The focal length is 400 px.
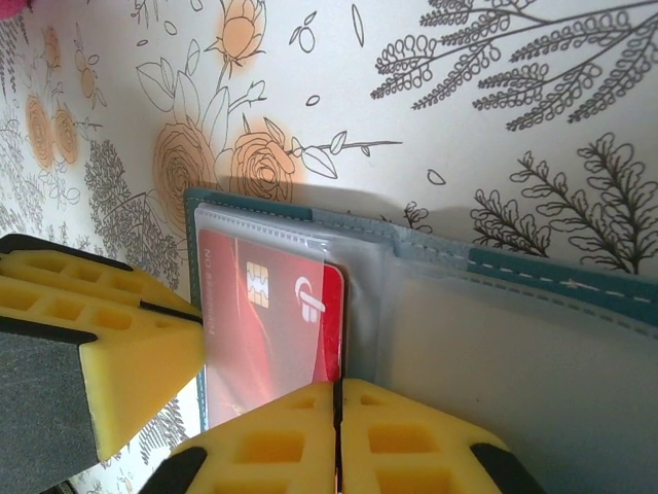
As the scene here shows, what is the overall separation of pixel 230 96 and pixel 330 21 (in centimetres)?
3.9

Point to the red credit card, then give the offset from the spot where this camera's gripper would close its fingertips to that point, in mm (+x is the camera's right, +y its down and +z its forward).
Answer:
(269, 329), offset (-17, -15, 8)

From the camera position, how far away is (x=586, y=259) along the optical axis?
6.6 centimetres

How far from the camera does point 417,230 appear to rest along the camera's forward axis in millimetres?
85

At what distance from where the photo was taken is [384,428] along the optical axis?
0.231 feet

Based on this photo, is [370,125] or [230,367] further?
[230,367]

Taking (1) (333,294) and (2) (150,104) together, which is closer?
(1) (333,294)

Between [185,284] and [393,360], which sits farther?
[185,284]

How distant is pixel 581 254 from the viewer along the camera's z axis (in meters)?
0.066

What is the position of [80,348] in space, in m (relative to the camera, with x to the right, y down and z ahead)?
(-0.061, 0.025, 0.096)

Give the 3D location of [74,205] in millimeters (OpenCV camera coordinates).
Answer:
(-138, -22, 212)

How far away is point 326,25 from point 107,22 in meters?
0.109

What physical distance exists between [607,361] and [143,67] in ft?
0.515

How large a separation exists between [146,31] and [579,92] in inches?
5.25

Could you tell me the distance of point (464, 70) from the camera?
7.2 cm

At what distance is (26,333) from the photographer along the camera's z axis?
9.2 cm

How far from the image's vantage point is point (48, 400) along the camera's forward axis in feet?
0.318

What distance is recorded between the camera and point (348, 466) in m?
0.058
